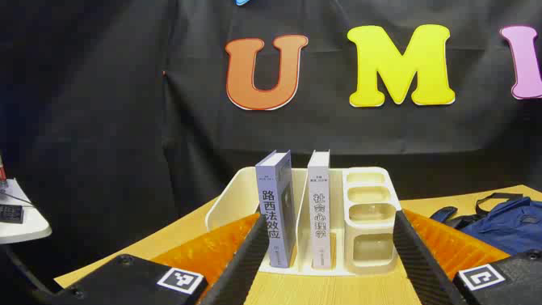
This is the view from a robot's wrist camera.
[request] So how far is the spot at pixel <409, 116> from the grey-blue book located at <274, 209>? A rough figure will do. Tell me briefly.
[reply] Looks like 529 millimeters.
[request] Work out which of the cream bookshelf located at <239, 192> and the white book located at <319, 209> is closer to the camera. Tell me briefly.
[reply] I'd say the white book.
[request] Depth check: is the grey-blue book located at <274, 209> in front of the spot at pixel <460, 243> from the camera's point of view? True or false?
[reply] False
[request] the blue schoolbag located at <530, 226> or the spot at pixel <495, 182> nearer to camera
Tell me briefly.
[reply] It's the blue schoolbag located at <530, 226>.
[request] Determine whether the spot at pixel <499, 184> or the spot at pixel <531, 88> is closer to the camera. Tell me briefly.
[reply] It looks like the spot at pixel <531, 88> is nearer.
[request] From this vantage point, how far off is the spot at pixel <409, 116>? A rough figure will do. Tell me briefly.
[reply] The depth is 672 millimeters.
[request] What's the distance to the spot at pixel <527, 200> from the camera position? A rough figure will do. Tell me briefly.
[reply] 333 millimeters from the camera.
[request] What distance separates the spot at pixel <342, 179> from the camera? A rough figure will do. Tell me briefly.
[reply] Close to 549 millimeters.
